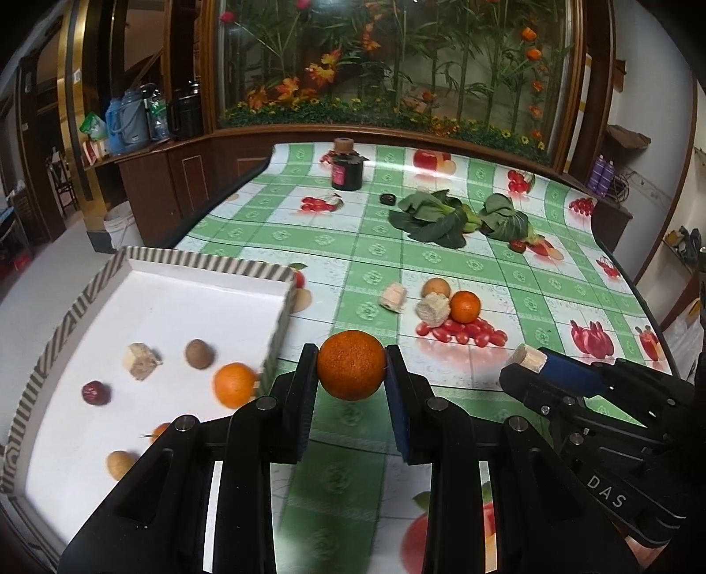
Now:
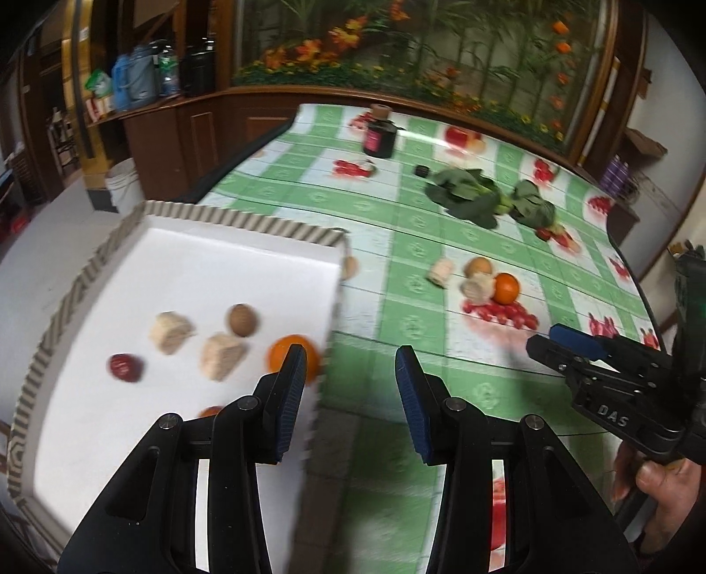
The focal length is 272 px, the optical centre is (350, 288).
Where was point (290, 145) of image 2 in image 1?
[263, 186]
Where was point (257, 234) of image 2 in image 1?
[217, 273]
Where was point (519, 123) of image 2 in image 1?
[500, 139]
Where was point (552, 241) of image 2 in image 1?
[528, 252]
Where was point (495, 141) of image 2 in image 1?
[465, 159]
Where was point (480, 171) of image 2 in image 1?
[447, 191]
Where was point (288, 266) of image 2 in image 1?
[245, 301]
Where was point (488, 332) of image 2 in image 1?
[445, 354]
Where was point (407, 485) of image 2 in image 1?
[347, 507]
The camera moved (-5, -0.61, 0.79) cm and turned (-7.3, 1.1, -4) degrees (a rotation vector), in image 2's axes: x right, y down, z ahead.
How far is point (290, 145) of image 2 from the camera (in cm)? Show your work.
Match in image 1: (263, 186)
Lens distortion: too large to triangulate
Estimated depth ≈ 43.0 cm
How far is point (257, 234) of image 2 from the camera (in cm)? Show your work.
Match in image 1: (217, 273)
Lens distortion: too large to triangulate
Estimated depth ≈ 23.1 cm
